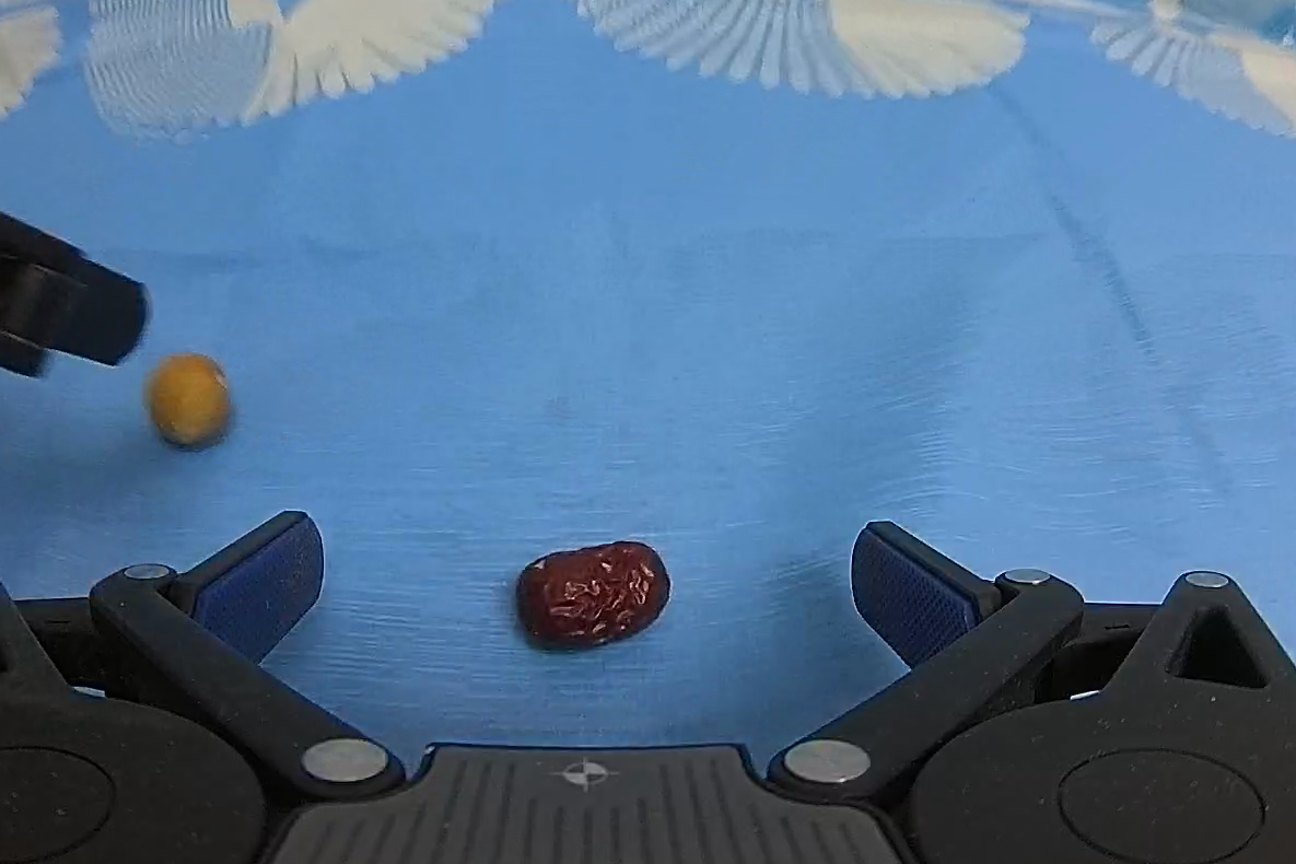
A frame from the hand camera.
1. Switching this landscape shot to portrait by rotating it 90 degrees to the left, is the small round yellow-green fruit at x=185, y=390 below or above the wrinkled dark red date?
below
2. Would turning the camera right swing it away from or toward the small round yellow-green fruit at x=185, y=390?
away from
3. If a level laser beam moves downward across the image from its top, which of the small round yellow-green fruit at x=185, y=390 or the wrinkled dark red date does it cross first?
the small round yellow-green fruit
